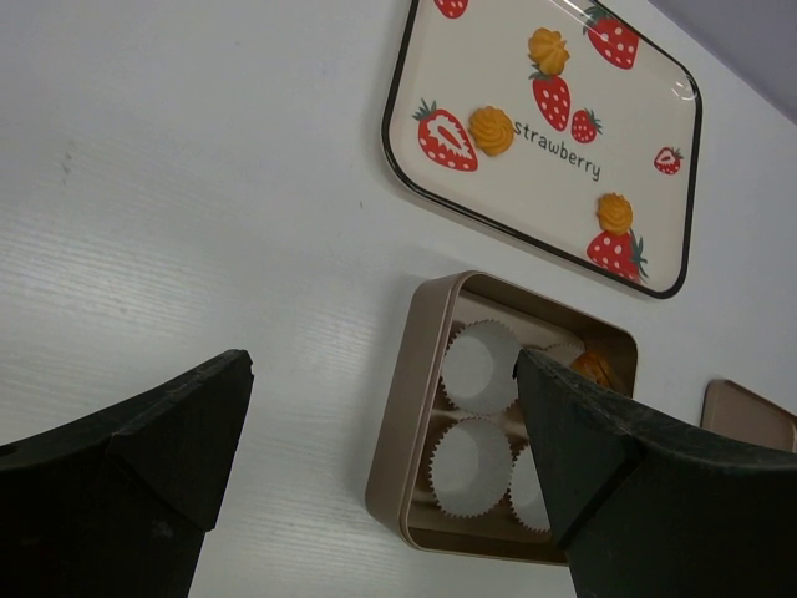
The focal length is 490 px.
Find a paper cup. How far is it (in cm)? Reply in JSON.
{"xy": [471, 457], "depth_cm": 37.2}
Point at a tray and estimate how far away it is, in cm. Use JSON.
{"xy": [604, 127], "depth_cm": 47.7}
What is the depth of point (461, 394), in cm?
37.5
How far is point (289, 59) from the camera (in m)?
0.340
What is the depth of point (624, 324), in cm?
47.0
